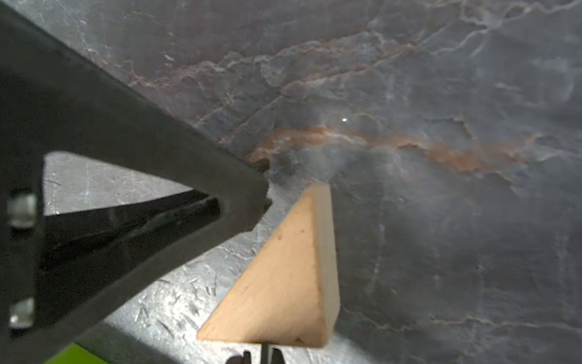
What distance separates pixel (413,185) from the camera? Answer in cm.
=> I'd estimate 11.5 cm.
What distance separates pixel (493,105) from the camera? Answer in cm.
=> I'd estimate 10.9 cm.
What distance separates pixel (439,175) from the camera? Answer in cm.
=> I'd estimate 11.3 cm.
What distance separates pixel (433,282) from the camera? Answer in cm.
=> I'd estimate 11.3 cm.
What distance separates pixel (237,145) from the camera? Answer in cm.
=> I'd estimate 13.1 cm.
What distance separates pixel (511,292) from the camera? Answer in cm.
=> I'd estimate 10.7 cm.
